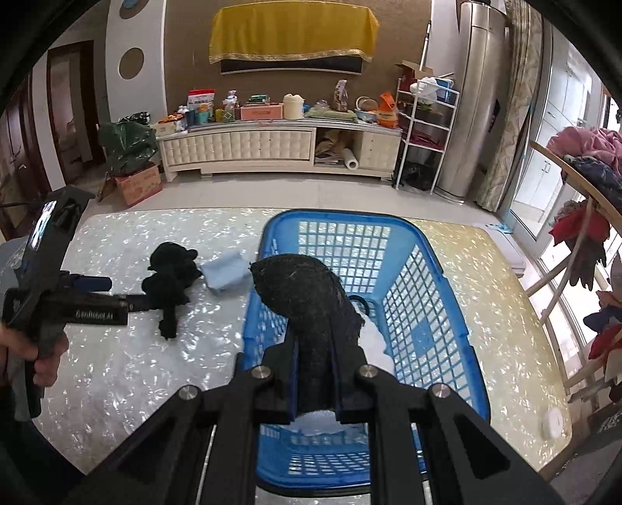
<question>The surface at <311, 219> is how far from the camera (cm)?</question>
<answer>It's 26.4 cm away.</answer>
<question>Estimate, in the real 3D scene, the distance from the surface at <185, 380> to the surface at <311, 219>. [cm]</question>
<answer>About 24.7 cm apart.</answer>
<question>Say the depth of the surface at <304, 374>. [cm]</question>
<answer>9.3 cm.</answer>
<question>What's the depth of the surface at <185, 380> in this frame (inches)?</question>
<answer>Depth: 9.2 in.</answer>
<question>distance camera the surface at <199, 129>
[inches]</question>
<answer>Roughly 49.1 in.</answer>
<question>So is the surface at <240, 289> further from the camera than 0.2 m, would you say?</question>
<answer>Yes.</answer>
